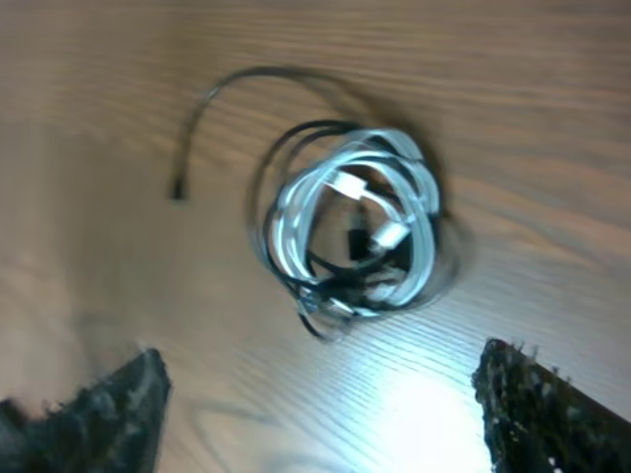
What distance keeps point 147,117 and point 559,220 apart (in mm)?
369

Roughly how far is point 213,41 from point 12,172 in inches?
15.83

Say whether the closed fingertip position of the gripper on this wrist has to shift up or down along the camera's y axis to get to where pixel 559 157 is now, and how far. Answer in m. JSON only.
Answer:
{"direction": "up", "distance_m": 0.077}

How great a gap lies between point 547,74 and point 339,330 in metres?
0.204

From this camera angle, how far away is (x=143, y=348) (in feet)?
1.406

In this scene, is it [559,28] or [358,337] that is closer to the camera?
[559,28]

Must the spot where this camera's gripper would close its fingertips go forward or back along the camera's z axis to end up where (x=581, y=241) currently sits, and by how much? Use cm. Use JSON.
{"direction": "forward", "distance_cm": 12.9}

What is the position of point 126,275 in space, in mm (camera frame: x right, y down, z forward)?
(-197, 40, 442)

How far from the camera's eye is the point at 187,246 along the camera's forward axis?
39.1 centimetres

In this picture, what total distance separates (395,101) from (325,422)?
0.232 m

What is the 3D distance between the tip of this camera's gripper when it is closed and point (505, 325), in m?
0.187

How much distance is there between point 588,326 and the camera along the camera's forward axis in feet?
0.733

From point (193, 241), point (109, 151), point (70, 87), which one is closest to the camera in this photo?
point (193, 241)

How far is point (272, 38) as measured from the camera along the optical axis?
0.334 m

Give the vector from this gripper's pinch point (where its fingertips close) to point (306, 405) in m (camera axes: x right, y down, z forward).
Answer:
(-0.006, 0.093, 0.226)

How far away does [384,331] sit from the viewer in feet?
0.940

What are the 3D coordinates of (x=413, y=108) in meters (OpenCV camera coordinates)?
(0.063, -0.082, 0.273)

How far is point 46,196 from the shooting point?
531 mm

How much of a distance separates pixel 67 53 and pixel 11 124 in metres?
0.163

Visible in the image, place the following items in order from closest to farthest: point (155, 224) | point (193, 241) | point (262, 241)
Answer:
point (262, 241) → point (193, 241) → point (155, 224)

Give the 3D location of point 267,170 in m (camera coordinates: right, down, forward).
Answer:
(-0.038, -0.053, 0.338)

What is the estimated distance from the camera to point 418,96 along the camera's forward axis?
0.271 m

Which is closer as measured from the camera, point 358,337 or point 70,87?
point 358,337

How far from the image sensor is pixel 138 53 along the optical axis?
42.6cm

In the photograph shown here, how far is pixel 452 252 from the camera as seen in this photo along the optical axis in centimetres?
26.1

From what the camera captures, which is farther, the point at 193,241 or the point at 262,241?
the point at 193,241

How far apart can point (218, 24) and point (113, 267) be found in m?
0.269
